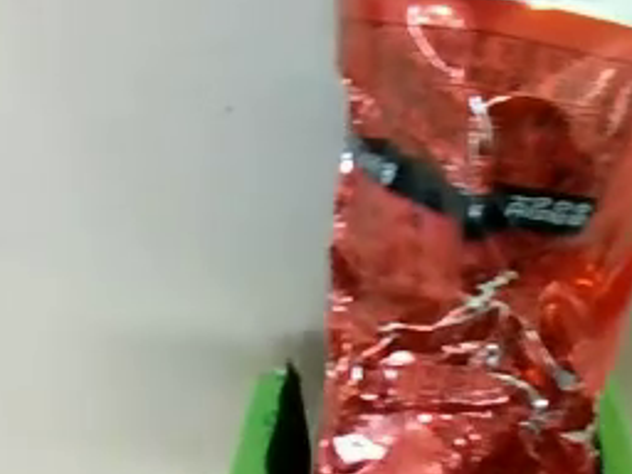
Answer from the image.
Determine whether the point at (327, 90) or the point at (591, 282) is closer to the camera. The point at (591, 282)
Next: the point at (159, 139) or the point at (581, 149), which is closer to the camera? The point at (581, 149)
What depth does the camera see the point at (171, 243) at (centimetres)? Approx. 16.6 cm
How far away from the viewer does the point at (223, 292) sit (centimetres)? Approx. 16.7 cm
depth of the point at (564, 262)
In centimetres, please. Approx. 10.9 cm
